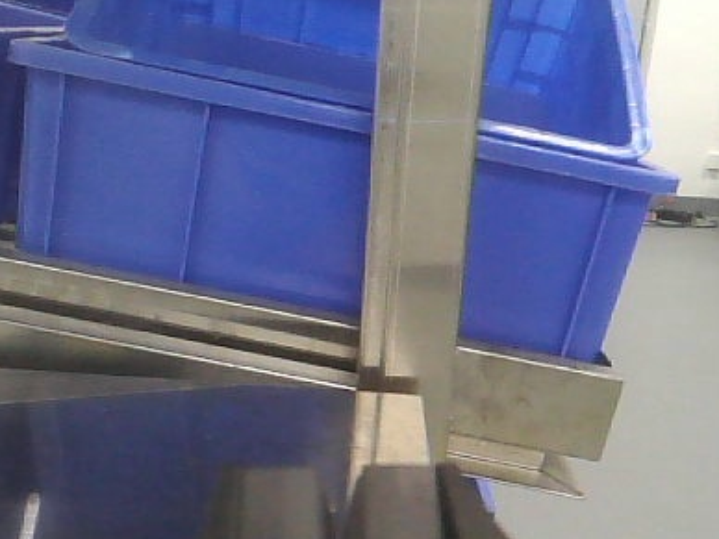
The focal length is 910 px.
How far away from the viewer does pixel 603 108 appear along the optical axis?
2.478 feet

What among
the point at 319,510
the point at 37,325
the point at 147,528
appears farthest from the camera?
the point at 37,325

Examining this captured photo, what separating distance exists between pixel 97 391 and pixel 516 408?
293mm

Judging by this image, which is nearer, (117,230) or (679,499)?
(117,230)

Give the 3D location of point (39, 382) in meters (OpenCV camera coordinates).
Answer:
(-0.205, 0.073, 0.584)

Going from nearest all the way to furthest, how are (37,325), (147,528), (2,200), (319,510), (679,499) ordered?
(319,510) < (147,528) < (37,325) < (2,200) < (679,499)

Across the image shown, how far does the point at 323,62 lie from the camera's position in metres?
0.933

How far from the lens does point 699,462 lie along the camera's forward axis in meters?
2.198

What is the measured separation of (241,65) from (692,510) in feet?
5.042

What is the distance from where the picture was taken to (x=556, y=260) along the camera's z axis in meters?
0.663

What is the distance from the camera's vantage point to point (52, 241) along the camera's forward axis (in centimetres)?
67.5

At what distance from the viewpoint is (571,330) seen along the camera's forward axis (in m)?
0.676

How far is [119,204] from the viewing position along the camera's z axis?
2.195 ft

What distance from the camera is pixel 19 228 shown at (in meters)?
0.677

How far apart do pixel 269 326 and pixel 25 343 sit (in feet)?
0.552

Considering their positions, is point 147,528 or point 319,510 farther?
point 147,528

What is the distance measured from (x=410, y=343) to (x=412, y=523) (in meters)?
0.518

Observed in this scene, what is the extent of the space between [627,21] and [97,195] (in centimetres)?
47.1

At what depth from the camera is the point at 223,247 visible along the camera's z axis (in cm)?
67.3

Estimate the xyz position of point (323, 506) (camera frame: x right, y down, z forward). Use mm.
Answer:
(-4, 26, 101)

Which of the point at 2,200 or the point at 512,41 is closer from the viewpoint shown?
the point at 2,200

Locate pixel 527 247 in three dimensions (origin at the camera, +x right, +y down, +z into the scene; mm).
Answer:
(120, -16, 661)

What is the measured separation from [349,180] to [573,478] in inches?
11.63
